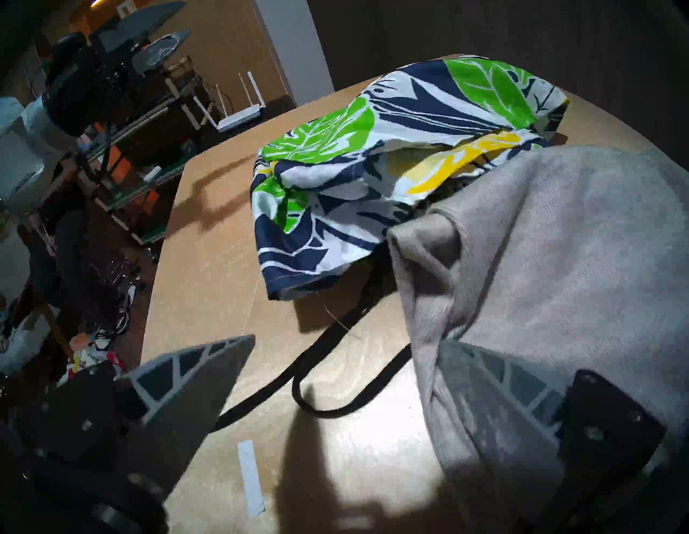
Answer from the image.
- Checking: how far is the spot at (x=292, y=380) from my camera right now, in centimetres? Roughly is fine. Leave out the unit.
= 17
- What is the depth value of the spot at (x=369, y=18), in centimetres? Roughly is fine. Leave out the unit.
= 156
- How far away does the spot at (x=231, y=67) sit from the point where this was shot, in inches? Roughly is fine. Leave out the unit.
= 56
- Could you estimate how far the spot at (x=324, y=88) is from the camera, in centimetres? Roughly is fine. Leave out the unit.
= 123
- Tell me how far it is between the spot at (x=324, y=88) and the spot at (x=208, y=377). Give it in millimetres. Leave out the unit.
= 1478
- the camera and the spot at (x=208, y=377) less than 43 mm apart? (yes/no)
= No.
